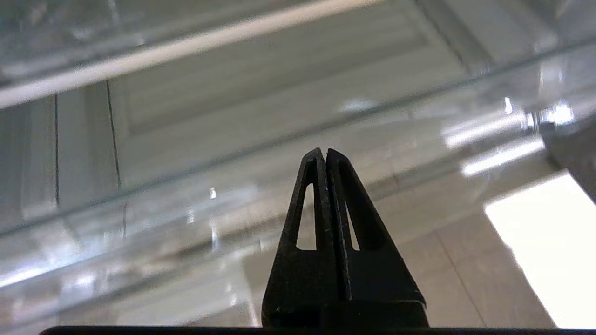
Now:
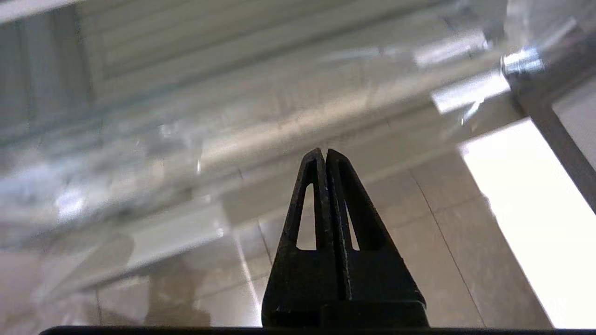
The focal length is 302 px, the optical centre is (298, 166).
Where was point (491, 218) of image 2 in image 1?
[516, 268]
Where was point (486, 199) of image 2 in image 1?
[510, 249]
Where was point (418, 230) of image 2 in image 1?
[438, 283]
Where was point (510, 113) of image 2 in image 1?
[544, 168]
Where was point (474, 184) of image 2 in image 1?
[494, 232]
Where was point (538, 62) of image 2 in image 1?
[570, 118]
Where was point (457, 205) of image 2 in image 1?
[478, 255]
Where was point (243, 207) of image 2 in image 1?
[261, 274]
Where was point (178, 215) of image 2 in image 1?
[190, 283]
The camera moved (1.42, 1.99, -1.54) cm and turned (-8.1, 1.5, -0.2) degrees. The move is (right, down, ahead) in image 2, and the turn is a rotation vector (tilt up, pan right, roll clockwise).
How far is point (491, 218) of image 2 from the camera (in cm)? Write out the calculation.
In image 1: (516, 268)
Lens distortion: small
Corrected for the turn = (516, 268) rotated by (8.1, -1.5, 0.2) degrees = (496, 222)
Disparity in x = 496 - 491 = 5 px, too small to triangulate
Estimated depth ≈ 107.3 cm
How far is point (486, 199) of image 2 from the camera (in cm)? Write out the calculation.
In image 1: (510, 249)
Lens distortion: small
Corrected for the turn = (510, 249) rotated by (8.1, -1.5, 0.2) degrees = (493, 204)
Disparity in x = 493 - 486 = 7 px, too small to triangulate
Estimated depth ≈ 109.1 cm
